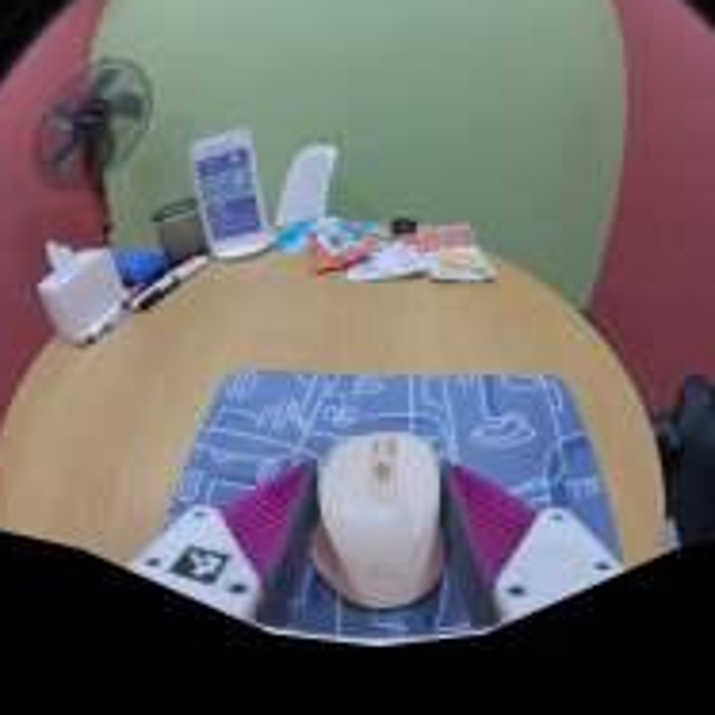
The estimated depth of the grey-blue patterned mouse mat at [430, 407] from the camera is 249 mm.
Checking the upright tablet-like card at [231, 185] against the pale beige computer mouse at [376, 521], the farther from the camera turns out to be the upright tablet-like card.
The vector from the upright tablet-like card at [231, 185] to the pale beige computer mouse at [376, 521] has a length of 471 mm.
